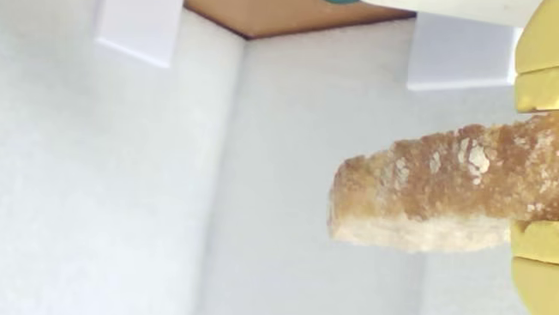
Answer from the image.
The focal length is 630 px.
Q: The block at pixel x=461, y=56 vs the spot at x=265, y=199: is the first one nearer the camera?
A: Yes
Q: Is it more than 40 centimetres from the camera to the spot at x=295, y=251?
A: Yes
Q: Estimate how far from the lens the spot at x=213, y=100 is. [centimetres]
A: 63.7 centimetres
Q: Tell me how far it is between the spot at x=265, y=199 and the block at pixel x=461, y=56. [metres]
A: 0.205 metres
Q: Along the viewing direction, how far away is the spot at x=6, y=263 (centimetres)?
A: 49.1 centimetres
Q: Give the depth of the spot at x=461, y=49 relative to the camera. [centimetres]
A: 50.5 centimetres
